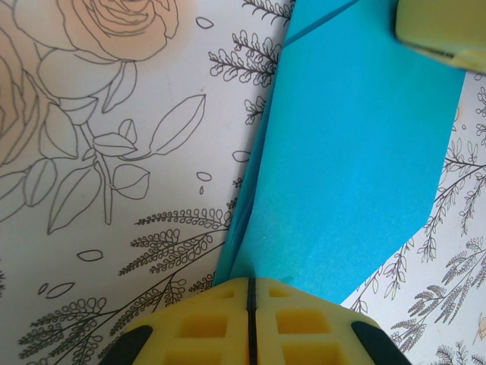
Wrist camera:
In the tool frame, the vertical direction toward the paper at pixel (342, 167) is up.
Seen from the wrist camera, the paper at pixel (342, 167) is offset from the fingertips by 3.1 centimeters to the right.
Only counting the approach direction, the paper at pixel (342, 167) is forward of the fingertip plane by 2.5 centimeters.
